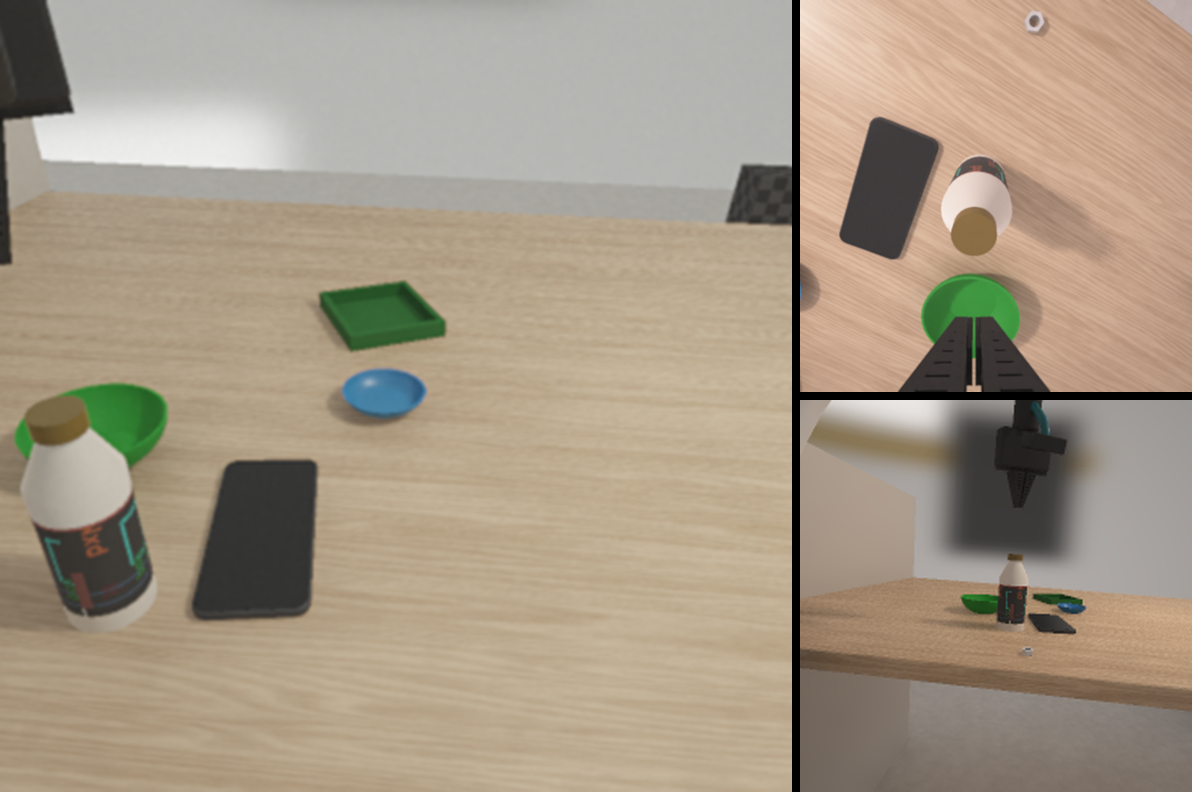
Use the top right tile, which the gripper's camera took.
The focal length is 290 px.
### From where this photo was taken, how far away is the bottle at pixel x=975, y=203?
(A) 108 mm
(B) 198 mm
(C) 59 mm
(B) 198 mm

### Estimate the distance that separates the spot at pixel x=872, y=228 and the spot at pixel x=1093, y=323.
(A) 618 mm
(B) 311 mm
(B) 311 mm

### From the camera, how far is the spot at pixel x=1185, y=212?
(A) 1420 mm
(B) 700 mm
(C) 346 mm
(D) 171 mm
(C) 346 mm

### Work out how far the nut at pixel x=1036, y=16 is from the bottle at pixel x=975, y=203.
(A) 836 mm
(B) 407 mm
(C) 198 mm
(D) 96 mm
(C) 198 mm

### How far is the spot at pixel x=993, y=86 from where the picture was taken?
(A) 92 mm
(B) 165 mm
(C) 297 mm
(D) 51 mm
(C) 297 mm

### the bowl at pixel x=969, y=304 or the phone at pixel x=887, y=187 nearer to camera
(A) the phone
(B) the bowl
(A) the phone

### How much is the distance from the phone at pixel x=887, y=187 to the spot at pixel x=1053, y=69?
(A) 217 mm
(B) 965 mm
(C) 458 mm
(A) 217 mm

